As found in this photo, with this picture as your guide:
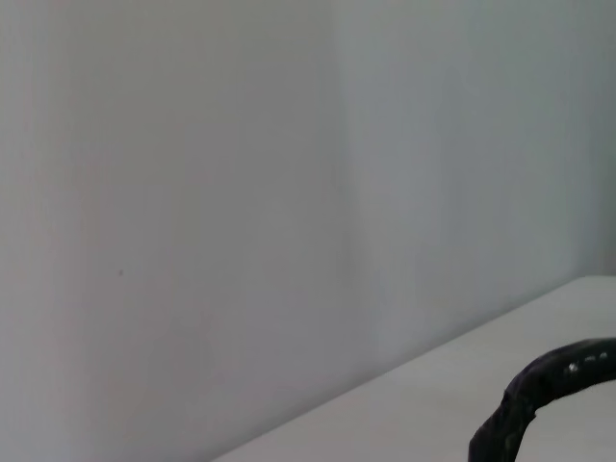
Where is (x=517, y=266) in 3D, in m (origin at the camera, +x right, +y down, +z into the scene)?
(0.279, 0.042, 0.762)

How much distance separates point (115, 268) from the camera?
0.421 m

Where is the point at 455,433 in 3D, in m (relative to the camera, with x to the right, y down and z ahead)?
(0.122, 0.159, 0.469)

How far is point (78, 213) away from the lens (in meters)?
0.401

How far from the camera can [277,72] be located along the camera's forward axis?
0.496 metres

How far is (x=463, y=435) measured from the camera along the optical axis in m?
0.466

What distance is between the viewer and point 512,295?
0.761m

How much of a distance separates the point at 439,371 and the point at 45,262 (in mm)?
387

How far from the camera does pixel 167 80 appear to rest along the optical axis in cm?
43.4

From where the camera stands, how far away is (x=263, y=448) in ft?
1.570

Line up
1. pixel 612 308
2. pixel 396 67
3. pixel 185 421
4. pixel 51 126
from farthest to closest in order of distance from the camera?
pixel 612 308
pixel 396 67
pixel 185 421
pixel 51 126

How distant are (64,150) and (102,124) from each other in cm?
3.2

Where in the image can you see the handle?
(544, 386)

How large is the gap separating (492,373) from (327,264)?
0.637ft

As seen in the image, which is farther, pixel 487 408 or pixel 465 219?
pixel 465 219

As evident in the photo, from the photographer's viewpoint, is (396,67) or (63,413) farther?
(396,67)

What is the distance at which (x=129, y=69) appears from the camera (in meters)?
0.415

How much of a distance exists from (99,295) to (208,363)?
109 millimetres
